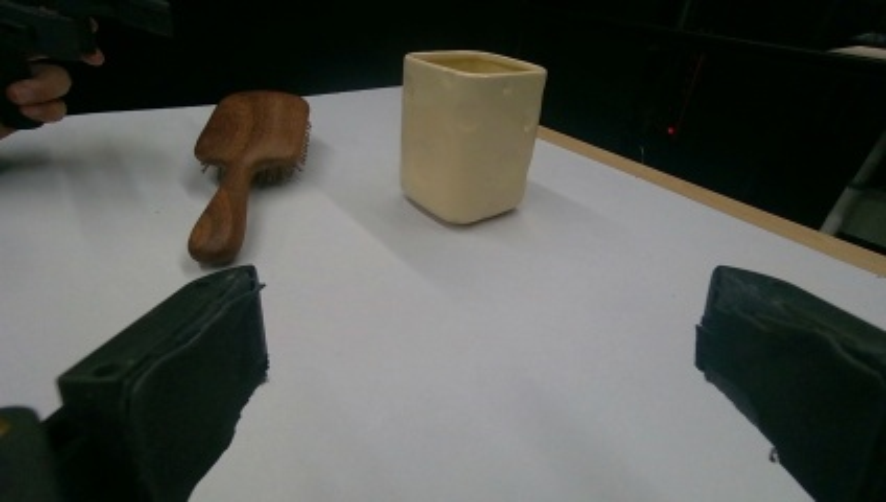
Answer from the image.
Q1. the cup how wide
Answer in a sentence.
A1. I'd say 0.096 metres.

